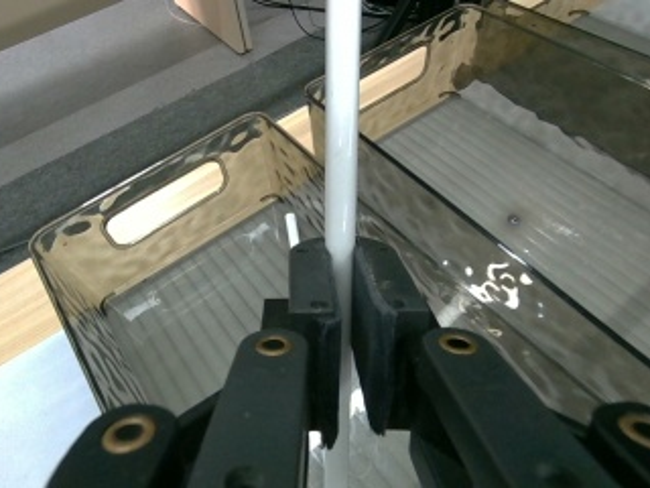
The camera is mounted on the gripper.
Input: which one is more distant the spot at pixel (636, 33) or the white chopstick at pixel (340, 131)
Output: the spot at pixel (636, 33)
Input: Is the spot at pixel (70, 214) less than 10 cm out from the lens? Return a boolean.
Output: false
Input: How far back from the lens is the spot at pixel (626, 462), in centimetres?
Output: around 5.4 cm
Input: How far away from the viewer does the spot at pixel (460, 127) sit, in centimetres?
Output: around 36.2 cm
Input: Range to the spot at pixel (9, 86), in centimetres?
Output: around 161.4 cm
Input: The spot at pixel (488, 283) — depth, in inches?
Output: around 9.0 in
